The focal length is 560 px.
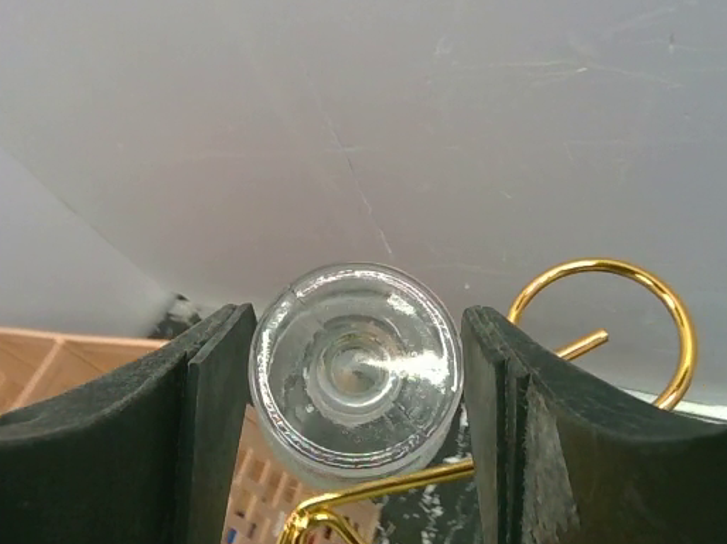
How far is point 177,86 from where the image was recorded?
15.82 inches

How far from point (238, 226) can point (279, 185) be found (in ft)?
0.323

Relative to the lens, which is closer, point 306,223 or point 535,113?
point 535,113

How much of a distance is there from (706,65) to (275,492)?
1.071ft

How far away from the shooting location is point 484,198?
0.367m

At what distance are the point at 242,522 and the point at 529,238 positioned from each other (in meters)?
0.252

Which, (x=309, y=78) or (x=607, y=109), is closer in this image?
(x=607, y=109)

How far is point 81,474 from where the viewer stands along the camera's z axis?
6.2 cm

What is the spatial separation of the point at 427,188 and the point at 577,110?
0.121 meters

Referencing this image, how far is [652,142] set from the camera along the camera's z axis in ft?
0.926

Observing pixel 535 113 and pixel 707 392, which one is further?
pixel 707 392

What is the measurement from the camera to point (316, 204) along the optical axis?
45.0 centimetres

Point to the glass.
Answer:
(355,369)

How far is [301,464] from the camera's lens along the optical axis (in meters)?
0.136

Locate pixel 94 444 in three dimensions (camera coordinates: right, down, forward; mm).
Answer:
(-31, 20, 65)

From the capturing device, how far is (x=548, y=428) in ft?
0.235

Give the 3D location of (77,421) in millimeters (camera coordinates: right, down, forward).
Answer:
(-36, 19, 72)

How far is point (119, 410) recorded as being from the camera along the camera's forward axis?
0.077m
